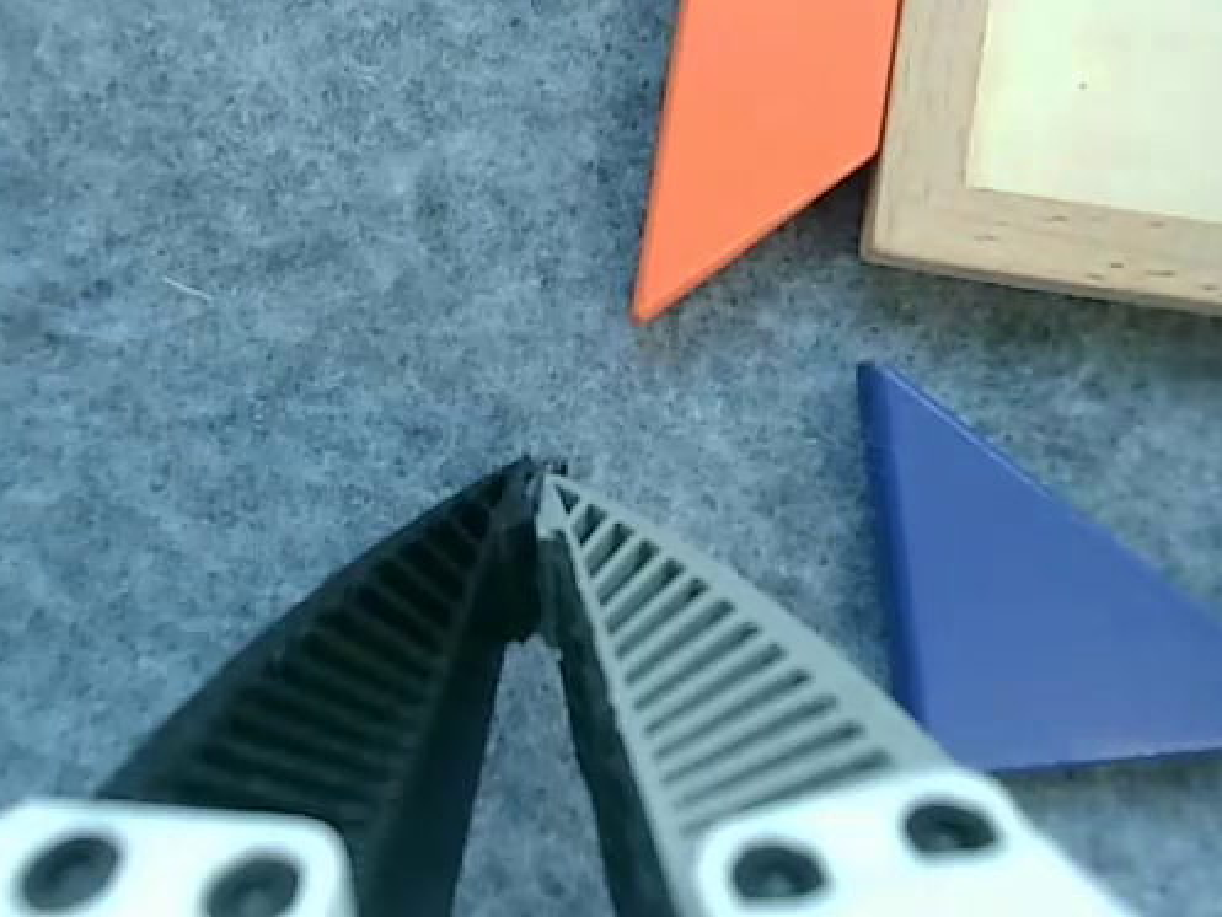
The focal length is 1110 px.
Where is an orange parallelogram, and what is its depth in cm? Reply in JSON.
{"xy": [783, 50], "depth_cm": 12.5}
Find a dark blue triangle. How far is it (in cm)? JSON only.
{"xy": [1046, 647], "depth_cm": 12.0}
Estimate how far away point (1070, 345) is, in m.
0.13
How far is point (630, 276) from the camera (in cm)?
13.3
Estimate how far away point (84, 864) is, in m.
0.07
